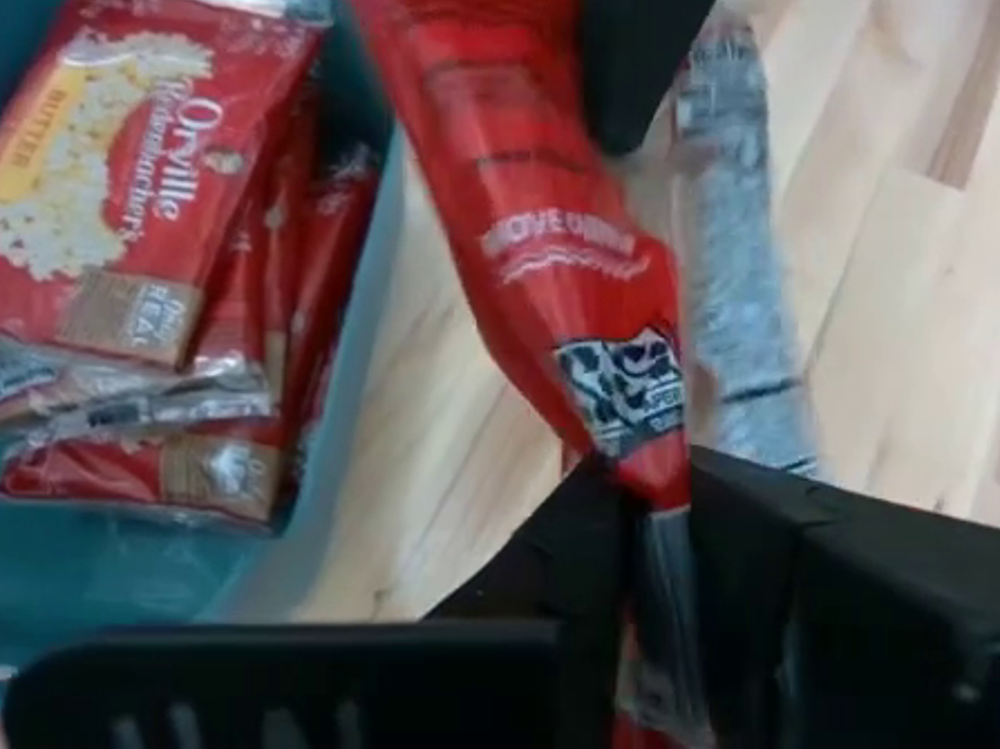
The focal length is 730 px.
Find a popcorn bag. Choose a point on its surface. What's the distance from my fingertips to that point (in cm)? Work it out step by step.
Where the fingertips would meet: pixel (640, 480), depth ≈ 11.0 cm
Popcorn bag: pixel (61, 267), depth ≈ 25.0 cm
Forward = object depth - fingertip depth = 25.0 - 11.0 = 14.0 cm
Right of the fingertips ≈ -18.9 cm
Down from the fingertips ≈ -4.9 cm
Distance = √(forward² + right² + down²) = √(14.0² + (-18.9)² + (-4.9)²) = 24.0 cm
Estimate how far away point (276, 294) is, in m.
0.288
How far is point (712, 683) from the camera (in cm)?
8.0
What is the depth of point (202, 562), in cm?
30.9
